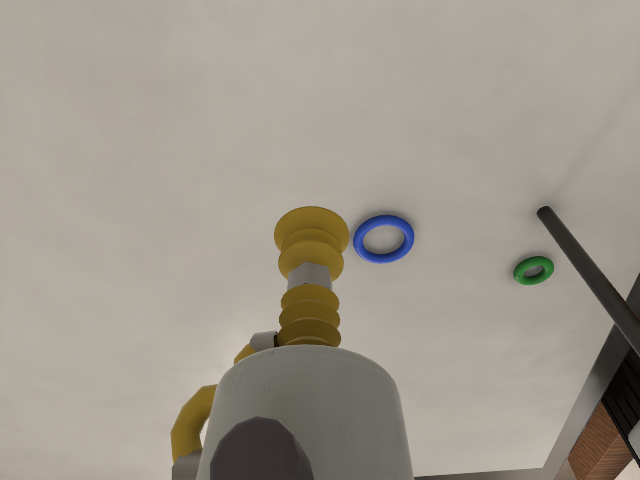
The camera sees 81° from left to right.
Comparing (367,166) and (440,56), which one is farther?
(367,166)

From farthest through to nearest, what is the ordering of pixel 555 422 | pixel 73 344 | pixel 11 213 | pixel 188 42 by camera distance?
pixel 555 422
pixel 73 344
pixel 11 213
pixel 188 42

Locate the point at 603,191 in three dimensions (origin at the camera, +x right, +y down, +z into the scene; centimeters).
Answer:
(30.4, -5.2, 40.3)

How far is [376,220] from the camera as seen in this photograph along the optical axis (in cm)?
41.6

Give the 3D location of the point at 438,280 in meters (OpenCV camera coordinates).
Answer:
(0.155, 0.053, 0.493)

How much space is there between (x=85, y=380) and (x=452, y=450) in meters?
0.78

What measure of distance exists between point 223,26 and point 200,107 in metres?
0.07

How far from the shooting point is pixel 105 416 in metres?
0.75

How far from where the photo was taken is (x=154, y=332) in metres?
0.57

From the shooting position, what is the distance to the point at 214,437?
65mm

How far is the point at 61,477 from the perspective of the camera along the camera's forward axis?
0.98 m

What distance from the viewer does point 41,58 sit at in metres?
0.32

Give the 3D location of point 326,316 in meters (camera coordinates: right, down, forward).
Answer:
(0.002, 0.019, 0.095)

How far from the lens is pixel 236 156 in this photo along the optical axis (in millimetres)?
375

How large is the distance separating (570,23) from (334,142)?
0.21 meters

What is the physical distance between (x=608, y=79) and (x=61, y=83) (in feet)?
1.56

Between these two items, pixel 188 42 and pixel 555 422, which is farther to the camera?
pixel 555 422

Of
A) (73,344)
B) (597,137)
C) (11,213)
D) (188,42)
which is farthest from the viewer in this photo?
(73,344)

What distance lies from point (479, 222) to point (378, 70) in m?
0.21

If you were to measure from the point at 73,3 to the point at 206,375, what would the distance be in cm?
54.9

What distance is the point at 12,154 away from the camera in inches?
14.69

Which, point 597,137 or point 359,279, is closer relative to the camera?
point 597,137

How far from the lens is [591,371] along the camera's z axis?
25.85 inches
